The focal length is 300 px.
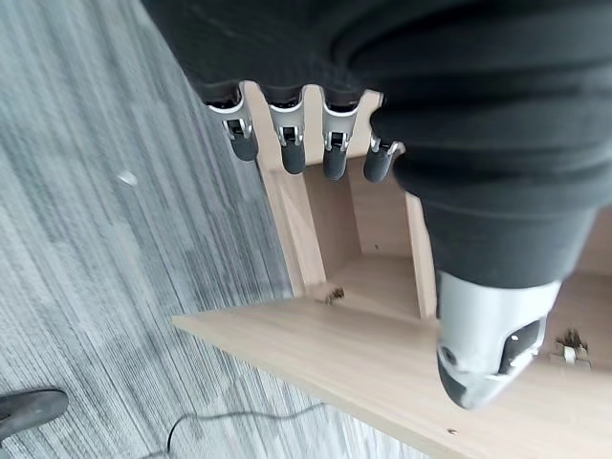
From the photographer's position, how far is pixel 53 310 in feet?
1.756

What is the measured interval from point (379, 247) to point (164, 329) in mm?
705

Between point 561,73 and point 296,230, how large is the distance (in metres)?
0.848

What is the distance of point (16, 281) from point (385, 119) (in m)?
0.678

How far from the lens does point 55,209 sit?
53.5 cm

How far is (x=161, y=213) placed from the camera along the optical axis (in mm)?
668

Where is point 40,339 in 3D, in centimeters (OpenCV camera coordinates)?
(-47.8, 16.7, 52.4)

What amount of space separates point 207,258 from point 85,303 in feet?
0.852

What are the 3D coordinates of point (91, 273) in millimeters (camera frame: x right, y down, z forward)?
(-425, 54, 576)

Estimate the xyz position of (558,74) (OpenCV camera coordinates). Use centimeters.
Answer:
(3.4, -2.4, 4.2)

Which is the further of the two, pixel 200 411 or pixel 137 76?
pixel 200 411

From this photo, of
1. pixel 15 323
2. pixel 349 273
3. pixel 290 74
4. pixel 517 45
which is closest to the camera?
pixel 517 45

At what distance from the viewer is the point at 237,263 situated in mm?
818

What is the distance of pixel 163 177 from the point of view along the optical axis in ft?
2.196

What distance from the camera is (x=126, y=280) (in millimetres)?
621

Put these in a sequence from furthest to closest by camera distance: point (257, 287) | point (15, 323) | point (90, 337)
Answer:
point (257, 287), point (90, 337), point (15, 323)

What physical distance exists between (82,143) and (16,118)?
0.311 ft

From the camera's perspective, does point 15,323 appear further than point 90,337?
No

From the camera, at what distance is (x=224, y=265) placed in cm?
78.8

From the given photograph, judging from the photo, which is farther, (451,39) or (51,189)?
(51,189)

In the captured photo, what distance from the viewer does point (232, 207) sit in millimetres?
801

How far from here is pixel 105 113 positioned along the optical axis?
0.586m

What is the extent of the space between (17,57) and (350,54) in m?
0.709
